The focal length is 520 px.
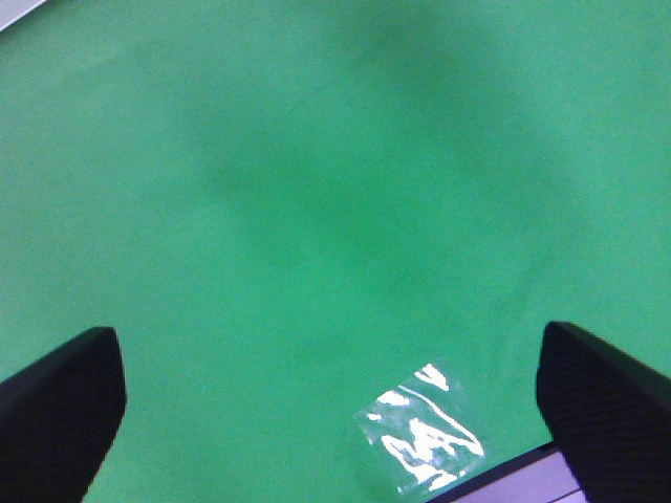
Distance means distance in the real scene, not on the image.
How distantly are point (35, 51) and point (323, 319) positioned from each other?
21.5 centimetres

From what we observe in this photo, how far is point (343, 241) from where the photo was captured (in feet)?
0.948

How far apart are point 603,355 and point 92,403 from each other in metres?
0.101

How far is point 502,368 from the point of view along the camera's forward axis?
0.965ft

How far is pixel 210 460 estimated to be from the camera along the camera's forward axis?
1.037 ft

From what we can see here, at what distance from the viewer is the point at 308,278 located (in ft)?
0.963

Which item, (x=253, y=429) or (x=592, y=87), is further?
(x=253, y=429)

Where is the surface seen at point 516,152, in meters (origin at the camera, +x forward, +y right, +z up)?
(0.275, 0.097, 0.040)

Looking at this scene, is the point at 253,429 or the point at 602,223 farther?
the point at 253,429

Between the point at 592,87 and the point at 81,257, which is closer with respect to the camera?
the point at 592,87

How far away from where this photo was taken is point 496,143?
0.901ft

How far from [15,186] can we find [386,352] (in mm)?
231

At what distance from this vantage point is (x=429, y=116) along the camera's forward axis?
0.902 ft

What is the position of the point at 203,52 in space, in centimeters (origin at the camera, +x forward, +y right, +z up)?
(27.7, -6.9, 9.4)

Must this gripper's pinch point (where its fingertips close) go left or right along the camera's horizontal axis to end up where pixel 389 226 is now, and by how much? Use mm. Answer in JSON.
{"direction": "right", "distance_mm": 31}

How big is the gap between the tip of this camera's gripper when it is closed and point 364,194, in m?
0.172

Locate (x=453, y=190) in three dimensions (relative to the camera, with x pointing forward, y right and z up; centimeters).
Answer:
(28.0, 6.5, 2.1)

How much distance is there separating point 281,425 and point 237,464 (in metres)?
0.038

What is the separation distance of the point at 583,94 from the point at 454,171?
7.4cm

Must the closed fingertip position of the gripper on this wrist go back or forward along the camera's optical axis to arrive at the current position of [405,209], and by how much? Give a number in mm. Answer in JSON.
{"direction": "forward", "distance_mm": 163}

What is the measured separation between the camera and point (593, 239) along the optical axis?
279 millimetres

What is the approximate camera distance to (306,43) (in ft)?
0.895

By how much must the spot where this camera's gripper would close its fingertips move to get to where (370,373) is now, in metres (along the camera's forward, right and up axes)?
(0.180, 0.022, -0.052)

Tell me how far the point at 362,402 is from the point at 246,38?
0.702 feet

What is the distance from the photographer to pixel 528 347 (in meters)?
0.291
